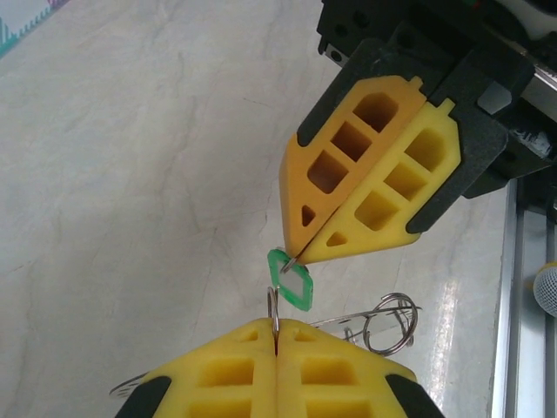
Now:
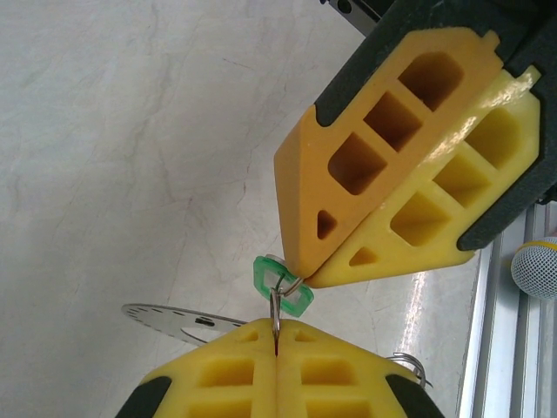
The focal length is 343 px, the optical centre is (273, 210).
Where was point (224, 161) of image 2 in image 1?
[247, 192]
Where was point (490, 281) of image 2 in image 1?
[513, 304]
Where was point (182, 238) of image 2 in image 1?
[208, 265]
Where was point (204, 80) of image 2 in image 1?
[227, 118]
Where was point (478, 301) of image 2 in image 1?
[501, 324]
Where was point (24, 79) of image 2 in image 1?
[67, 125]
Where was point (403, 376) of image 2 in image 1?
on the gripper
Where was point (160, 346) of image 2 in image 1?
hidden
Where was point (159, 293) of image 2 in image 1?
[187, 319]
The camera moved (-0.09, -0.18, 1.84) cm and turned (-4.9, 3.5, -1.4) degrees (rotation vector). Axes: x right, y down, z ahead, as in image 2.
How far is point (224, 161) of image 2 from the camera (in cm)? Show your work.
Match in image 1: (247, 192)
Lens distortion: small
Corrected for the turn = (247, 192) rotated by (4.9, -3.5, 1.4) degrees = (226, 161)
Disparity in x = 226 − 224 = 2 px, too small to triangulate
Estimated depth ≈ 35.6 cm
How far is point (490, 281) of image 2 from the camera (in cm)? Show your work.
Match in image 1: (513, 304)
Lens distortion: small
Corrected for the turn = (513, 304) rotated by (4.9, -3.5, 1.4) degrees = (477, 275)
Disparity in x = 477 − 490 = -13 px
Pixels from centre = 477 − 273 = 204 px
Depth = (focal length × move right − pixels from centre × move ahead) / disparity = (343 × (-0.09) − 204 × 1.84) / (-13) = (-30.87 − 375.36) / (-13) = -406.23 / (-13) = 31.2 cm
